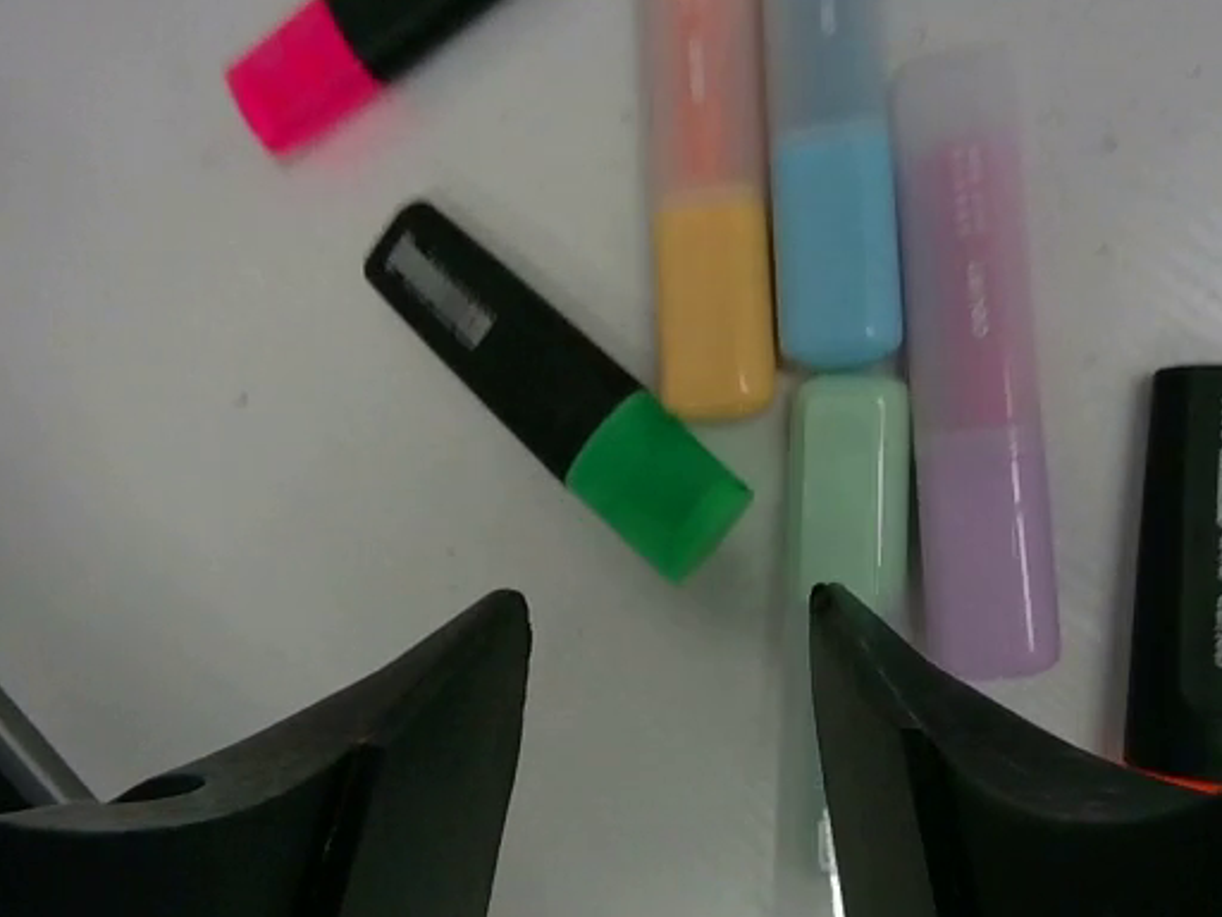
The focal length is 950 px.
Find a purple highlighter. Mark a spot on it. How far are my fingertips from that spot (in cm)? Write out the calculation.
Where the fingertips would meet: pixel (668, 609), depth ≈ 14.9 cm
Purple highlighter: pixel (979, 457), depth ≈ 17.2 cm
Ahead = object depth − fingertip depth = 17.2 − 14.9 = 2.3 cm
Right of the fingertips ≈ 5.6 cm
Down from the fingertips ≈ -2.5 cm
Distance = √(ahead² + right² + down²) = √(2.3² + 5.6² + (-2.5)²) = 6.5 cm
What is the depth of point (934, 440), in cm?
17.6
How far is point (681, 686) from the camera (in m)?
0.20
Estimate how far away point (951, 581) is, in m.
0.18
